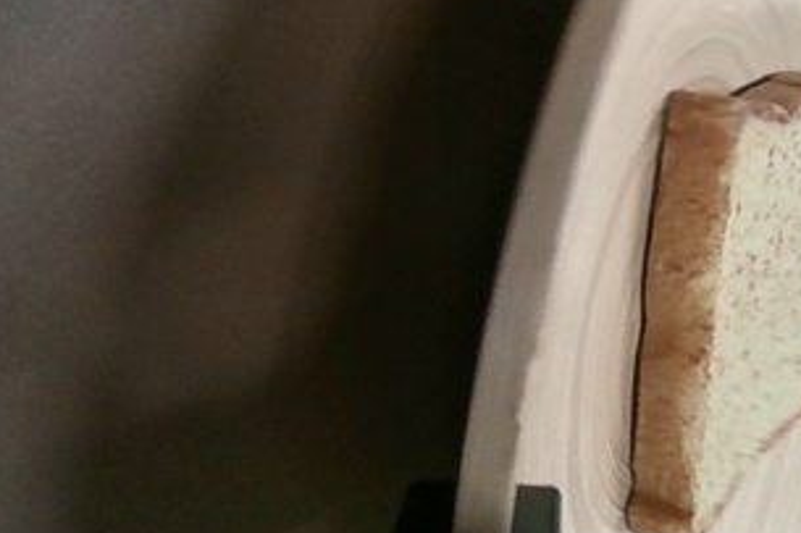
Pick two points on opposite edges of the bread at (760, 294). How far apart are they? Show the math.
Real span ≈ 11.1 cm
Edge pixels: (737, 486), (788, 74)
Apparent span = √((788 - 737)² + (486 - 74)²) = 415 px
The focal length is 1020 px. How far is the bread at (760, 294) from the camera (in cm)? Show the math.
Distance from the camera = focal length × real span / apparent span = 1020 × 11.1 / 415 = 27.3 cm
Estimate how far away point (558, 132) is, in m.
0.137
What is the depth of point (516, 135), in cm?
21.8
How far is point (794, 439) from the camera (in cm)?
34.2
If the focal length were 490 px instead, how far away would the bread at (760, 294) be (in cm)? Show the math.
Distance from the camera = focal length × real span / apparent span = 490 × 11.1 / 415 = 13.1 cm
